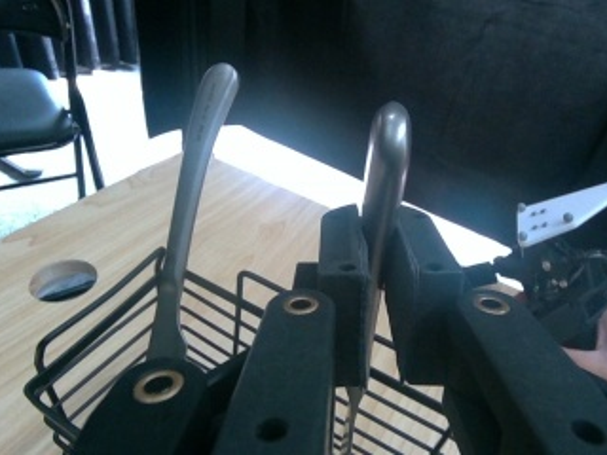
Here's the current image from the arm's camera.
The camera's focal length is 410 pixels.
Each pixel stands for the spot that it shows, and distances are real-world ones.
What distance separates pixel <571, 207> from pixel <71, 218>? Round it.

approximately 45 centimetres

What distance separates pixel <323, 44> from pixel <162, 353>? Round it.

approximately 122 centimetres

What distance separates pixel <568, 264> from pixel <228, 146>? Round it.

approximately 146 centimetres

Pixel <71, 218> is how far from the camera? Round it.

approximately 42 centimetres

